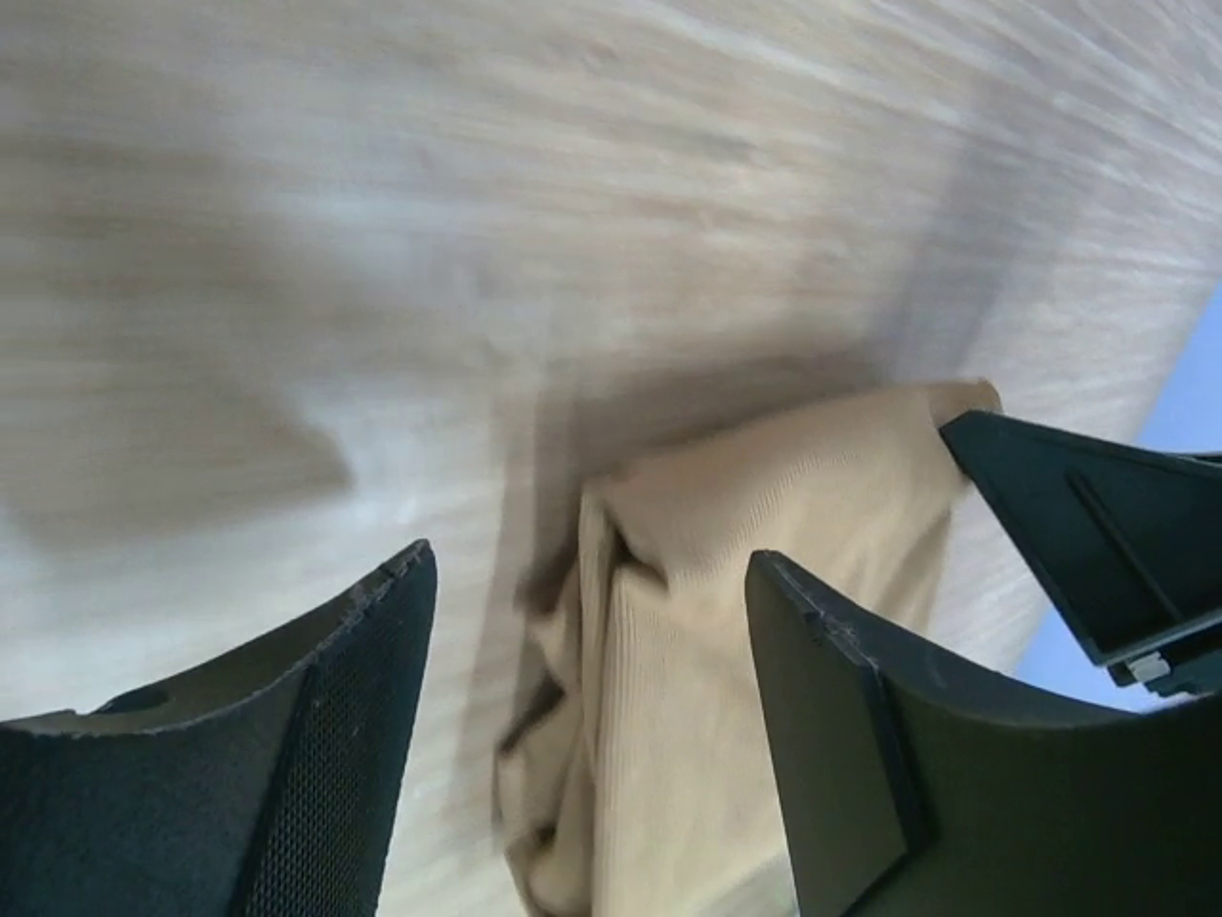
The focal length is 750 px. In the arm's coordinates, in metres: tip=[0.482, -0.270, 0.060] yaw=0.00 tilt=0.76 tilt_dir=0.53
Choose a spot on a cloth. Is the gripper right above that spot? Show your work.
Cloth: at (728, 650)
Going straight down, the gripper lands at: (488, 473)
Offset right in the picture ≈ 0.047 m
Offset up in the picture ≈ -0.055 m
Picture right, in the arm's axes = (cos(yaw), sin(yaw)) = (cos(0.00), sin(0.00)) = (1.000, 0.000)
Picture up, in the arm's axes = (-sin(yaw), cos(yaw)) = (0.000, 1.000)
Move = offset right · picture right + offset up · picture up = 0.047 · (1.000, 0.000) + (-0.055) · (0.000, 1.000) = (0.047, -0.055) m
Target = tip + move = (0.482, -0.270) + (0.047, -0.055) = (0.529, -0.325) m
Distance to move = √(0.047² + (-0.055)²) = 0.072 m
Lined up (within 0.02 m)? 0.072 ≥ 0.02, so no
